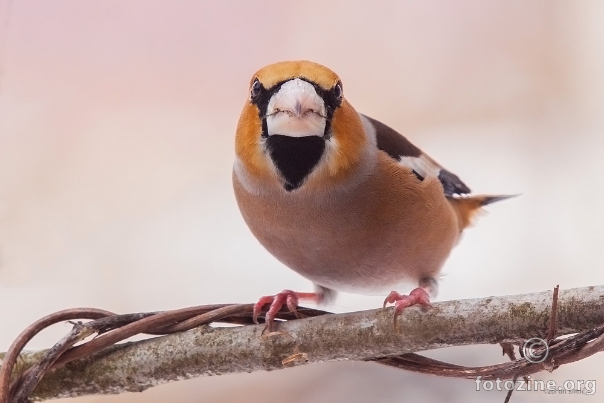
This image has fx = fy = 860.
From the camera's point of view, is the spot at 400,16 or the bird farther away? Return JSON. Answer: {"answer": "spot at 400,16"}
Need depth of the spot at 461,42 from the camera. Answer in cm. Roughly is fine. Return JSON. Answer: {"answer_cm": 42}
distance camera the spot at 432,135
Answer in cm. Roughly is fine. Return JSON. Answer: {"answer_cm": 41}
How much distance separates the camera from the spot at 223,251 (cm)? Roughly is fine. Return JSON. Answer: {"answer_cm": 39}
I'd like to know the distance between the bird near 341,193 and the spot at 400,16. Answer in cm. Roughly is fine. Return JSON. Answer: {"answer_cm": 16}
